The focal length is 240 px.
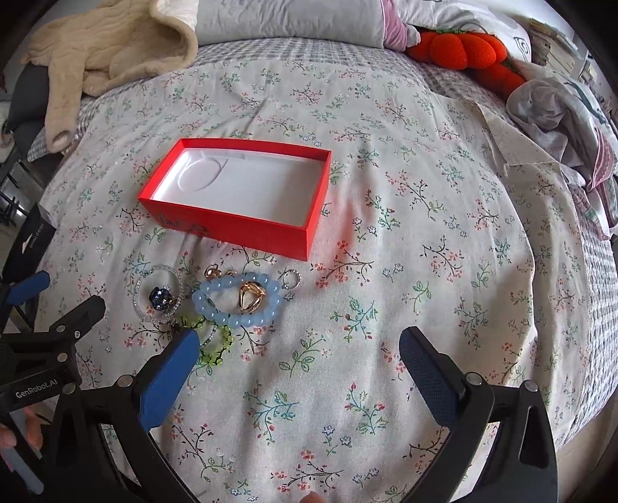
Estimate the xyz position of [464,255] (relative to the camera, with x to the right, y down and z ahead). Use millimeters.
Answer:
(181, -7, 222)

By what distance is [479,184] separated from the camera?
0.854 ft

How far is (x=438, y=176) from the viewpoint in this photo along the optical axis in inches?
10.56

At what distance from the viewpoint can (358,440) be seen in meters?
0.15

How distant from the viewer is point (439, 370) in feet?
0.23

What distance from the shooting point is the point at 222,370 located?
0.18 meters

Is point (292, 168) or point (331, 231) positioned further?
point (331, 231)

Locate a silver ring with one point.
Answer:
(292,279)

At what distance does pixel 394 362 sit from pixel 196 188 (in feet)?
0.84

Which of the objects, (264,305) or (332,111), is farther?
(332,111)

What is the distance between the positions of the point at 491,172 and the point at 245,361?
0.45 meters

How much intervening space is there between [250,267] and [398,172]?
0.21 meters

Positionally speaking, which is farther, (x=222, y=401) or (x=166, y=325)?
(x=166, y=325)

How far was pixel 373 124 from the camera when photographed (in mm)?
332

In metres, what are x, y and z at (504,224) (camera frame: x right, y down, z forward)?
(0.272, -0.050, 0.231)

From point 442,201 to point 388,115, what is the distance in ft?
0.67

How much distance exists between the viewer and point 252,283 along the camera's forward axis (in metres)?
0.21

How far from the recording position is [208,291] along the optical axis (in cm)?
20.9
